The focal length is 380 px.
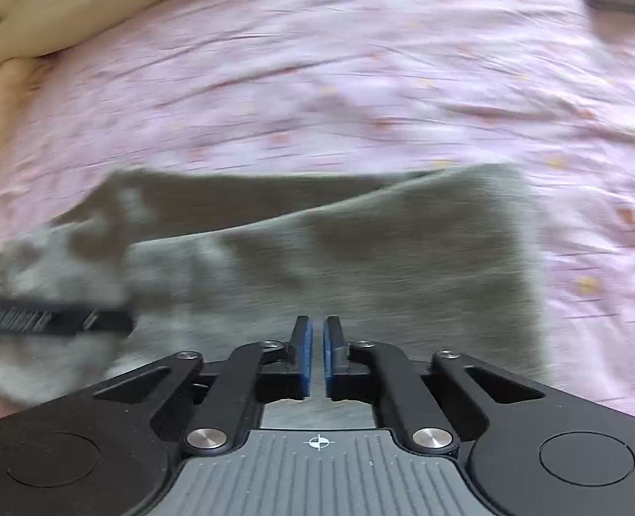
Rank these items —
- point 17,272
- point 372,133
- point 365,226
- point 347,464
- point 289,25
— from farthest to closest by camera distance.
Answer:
point 289,25, point 17,272, point 372,133, point 365,226, point 347,464

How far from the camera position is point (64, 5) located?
23.31 inches

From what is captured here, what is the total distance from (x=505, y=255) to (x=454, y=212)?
0.128 ft

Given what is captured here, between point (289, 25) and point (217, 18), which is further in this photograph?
point (217, 18)

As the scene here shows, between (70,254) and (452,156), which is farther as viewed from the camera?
(70,254)

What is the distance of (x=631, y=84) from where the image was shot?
214mm

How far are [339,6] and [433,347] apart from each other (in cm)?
36.9

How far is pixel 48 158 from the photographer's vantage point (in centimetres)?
44.2

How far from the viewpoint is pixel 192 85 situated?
37.9 cm

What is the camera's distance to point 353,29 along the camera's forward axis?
0.33 metres

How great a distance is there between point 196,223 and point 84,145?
28.3 cm

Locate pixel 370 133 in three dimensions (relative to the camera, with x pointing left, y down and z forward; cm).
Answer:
(-3.9, -9.2, 27.3)

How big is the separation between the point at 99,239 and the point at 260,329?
0.570ft

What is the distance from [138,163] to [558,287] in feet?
1.23

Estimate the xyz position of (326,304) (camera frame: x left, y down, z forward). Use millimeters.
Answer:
(-5, 27, 222)

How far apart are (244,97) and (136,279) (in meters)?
0.20

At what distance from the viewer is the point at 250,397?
73 mm

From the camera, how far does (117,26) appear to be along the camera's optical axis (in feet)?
1.96

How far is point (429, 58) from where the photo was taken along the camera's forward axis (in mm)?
288

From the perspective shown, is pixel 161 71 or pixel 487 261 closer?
pixel 487 261

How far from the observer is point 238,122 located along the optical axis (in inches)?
12.80

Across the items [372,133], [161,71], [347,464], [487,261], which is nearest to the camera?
[347,464]

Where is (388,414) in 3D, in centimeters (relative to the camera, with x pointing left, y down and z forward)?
(-1.4, 3.1, 7.0)
